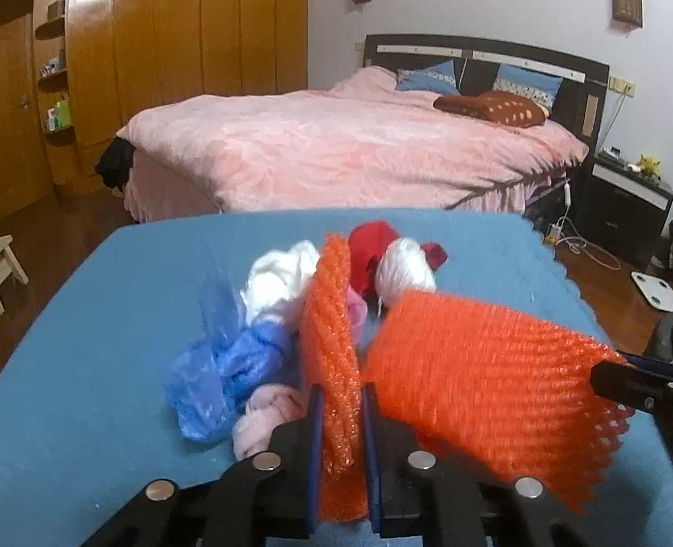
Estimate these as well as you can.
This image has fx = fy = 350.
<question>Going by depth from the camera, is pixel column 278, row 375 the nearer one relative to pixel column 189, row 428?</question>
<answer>no</answer>
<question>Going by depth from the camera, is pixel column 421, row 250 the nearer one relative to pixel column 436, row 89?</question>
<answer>yes</answer>
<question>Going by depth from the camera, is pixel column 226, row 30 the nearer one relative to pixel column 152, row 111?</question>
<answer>no</answer>
